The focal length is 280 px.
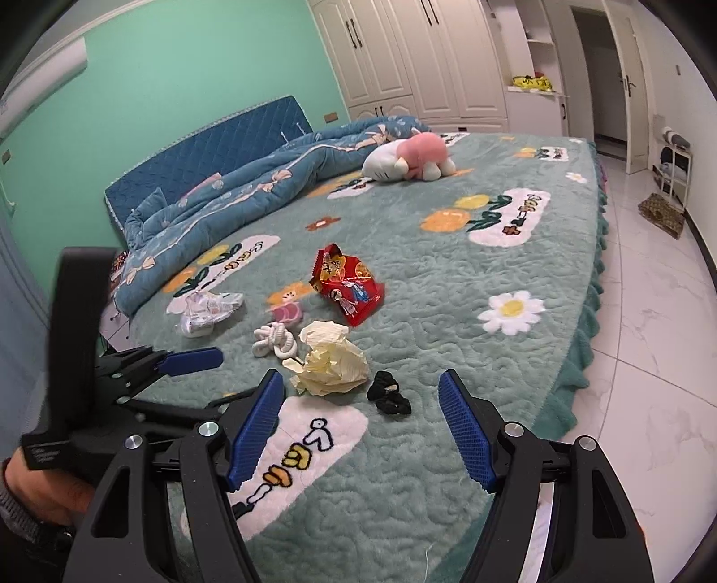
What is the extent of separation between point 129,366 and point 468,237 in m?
0.455

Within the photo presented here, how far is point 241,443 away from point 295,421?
0.662ft

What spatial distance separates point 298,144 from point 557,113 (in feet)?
5.951

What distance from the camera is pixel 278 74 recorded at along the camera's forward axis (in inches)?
69.48

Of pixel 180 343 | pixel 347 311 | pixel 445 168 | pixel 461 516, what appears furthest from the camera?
pixel 445 168

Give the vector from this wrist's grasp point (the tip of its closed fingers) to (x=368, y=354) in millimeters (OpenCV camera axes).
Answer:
(11, 19, 173)

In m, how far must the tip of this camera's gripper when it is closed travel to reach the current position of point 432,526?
0.127

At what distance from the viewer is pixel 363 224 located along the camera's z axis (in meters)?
0.577

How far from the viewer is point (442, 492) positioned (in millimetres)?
159

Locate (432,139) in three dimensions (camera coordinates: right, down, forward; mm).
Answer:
(198, -436, 621)

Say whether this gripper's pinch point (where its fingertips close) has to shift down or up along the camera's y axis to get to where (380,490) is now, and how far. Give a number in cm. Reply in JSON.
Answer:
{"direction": "down", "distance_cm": 10.6}

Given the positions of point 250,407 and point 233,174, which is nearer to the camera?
point 250,407

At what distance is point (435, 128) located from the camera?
1.973 meters

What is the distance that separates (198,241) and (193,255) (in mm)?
46

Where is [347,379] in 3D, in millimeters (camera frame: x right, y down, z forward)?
(-9, 69, 251)

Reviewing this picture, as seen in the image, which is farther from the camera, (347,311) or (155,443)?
(347,311)

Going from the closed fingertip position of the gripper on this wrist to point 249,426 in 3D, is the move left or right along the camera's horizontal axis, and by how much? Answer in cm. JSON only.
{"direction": "left", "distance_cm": 3.7}

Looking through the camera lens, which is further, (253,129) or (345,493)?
(253,129)

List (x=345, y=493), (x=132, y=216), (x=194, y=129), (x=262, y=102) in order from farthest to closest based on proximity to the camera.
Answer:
(x=262, y=102) → (x=194, y=129) → (x=132, y=216) → (x=345, y=493)

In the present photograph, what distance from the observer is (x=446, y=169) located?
65.6 centimetres

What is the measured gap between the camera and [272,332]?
34.8 centimetres

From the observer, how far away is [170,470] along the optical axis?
61 millimetres

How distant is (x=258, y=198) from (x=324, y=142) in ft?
2.389

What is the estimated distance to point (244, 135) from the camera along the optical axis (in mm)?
1771

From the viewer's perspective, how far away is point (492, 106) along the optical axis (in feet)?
4.887

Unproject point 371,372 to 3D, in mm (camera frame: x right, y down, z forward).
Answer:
(15, 71, 285)

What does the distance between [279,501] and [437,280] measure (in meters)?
0.314
